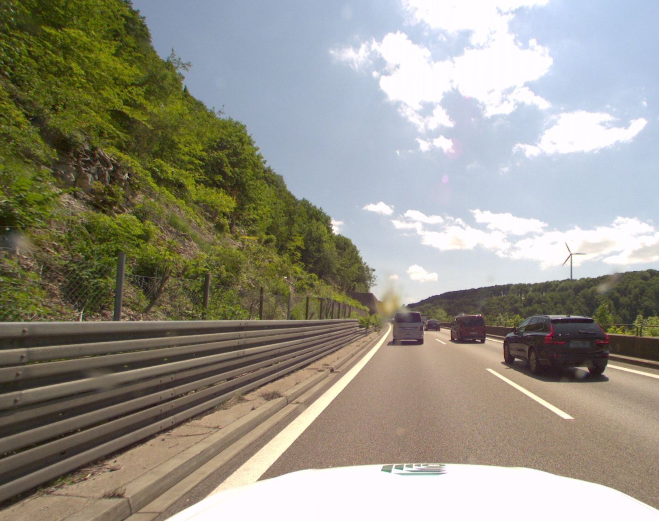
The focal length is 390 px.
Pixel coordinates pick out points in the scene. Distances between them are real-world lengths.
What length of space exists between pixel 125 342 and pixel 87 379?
0.54 meters

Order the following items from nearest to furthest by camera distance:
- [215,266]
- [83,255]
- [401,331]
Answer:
[83,255]
[215,266]
[401,331]

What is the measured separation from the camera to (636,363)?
415 inches

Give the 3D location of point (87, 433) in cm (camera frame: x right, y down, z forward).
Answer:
(-215, 157, 393)

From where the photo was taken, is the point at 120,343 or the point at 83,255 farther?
the point at 83,255

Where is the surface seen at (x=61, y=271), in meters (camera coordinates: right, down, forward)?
(-4.50, 0.26, 7.96)

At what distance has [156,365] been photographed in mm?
5035

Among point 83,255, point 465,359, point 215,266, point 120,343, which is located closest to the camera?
point 120,343

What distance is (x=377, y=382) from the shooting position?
9.11 m

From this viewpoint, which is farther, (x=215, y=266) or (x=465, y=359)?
(x=215, y=266)

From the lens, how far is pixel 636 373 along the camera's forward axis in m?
8.92

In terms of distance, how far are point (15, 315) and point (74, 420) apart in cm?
272

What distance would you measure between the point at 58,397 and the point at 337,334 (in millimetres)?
13348

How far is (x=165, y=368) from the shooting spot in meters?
5.07

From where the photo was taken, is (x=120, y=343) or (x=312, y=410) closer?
(x=120, y=343)

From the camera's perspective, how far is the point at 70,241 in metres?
8.15

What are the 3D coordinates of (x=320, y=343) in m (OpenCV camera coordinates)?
(-0.21, 2.82, 13.66)

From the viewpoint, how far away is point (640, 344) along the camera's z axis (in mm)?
11359

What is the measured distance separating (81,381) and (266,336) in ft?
14.9

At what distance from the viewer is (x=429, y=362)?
41.8 ft

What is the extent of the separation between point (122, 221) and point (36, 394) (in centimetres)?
916

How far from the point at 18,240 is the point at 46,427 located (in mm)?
5126

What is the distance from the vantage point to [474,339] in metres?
22.7
